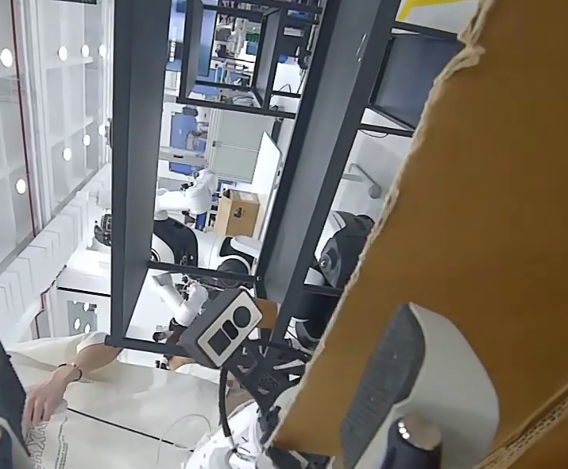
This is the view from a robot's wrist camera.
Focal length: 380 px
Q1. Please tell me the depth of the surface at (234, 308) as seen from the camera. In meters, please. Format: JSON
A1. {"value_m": 0.310}

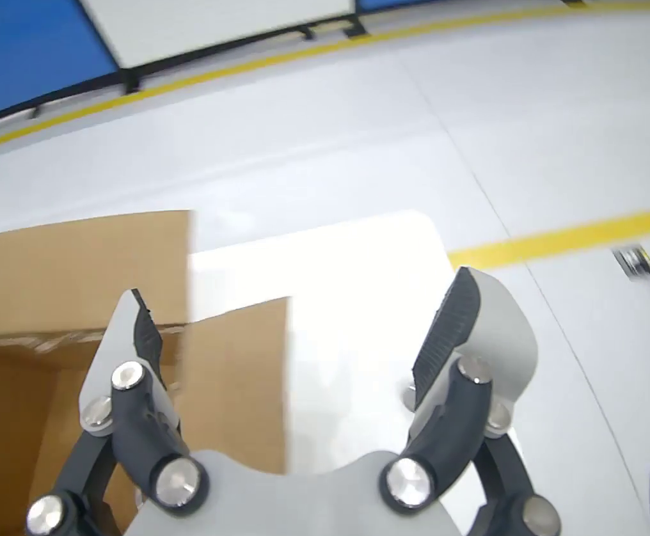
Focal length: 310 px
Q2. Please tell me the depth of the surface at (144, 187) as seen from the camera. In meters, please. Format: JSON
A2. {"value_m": 1.406}

